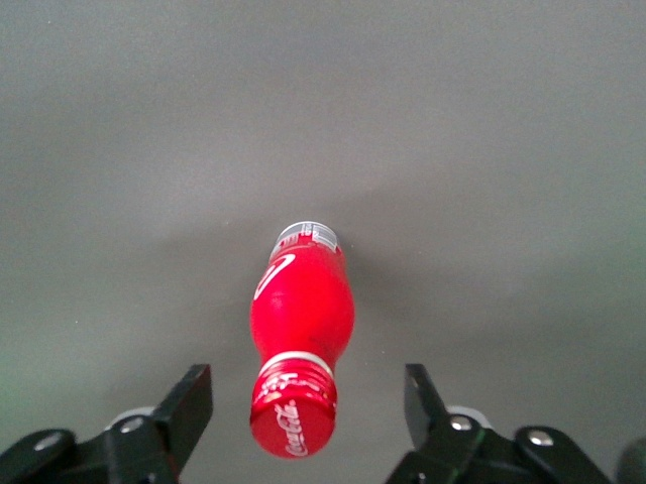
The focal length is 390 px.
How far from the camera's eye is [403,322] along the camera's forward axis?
12.70 inches

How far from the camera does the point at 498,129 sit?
0.944 feet

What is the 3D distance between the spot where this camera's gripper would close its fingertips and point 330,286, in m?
0.046

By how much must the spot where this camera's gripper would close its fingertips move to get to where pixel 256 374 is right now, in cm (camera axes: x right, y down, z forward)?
(-5.0, 5.8, 17.3)

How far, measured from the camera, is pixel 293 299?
0.173 metres

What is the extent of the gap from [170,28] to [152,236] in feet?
0.481

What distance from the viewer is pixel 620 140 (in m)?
0.294

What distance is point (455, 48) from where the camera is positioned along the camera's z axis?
0.272 meters

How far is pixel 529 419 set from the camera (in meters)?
0.353

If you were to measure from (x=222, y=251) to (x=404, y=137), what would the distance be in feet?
0.531

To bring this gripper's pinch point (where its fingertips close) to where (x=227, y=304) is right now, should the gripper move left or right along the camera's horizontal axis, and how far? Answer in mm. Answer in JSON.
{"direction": "left", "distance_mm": 70}

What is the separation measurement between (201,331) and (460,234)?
0.729ft

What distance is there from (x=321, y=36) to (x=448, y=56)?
0.091 m

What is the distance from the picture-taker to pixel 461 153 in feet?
0.954

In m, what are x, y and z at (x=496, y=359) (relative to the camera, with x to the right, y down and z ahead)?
(0.146, 0.102, 0.336)

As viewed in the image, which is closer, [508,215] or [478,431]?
[478,431]

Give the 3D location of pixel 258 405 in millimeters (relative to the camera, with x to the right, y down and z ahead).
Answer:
(-22, 53, 126)

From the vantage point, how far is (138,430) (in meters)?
0.101

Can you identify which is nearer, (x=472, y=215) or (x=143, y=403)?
(x=472, y=215)

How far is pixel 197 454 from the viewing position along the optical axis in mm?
345

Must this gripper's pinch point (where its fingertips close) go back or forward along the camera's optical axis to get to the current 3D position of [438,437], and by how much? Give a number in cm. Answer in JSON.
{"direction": "back", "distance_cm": 6.1}

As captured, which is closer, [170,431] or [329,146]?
[170,431]

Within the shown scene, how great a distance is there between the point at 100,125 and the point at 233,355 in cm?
20.2

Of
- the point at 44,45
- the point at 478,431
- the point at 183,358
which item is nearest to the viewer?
the point at 478,431

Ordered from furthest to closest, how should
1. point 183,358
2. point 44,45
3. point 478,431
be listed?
point 183,358 > point 44,45 > point 478,431

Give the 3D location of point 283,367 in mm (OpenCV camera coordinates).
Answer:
(-15, 43, 135)

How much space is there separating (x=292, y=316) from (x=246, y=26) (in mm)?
207
